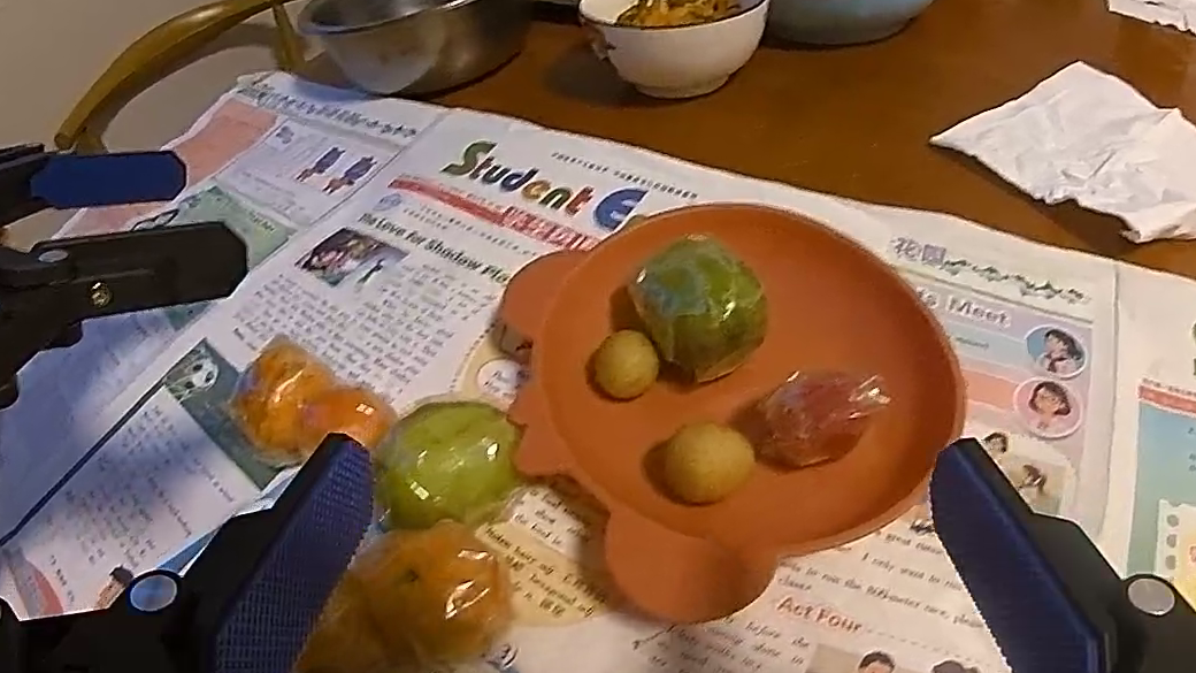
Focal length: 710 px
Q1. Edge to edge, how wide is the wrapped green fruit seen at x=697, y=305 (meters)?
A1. 0.041

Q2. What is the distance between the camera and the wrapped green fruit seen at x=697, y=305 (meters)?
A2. 0.230

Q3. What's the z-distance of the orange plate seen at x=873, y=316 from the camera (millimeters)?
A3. 249

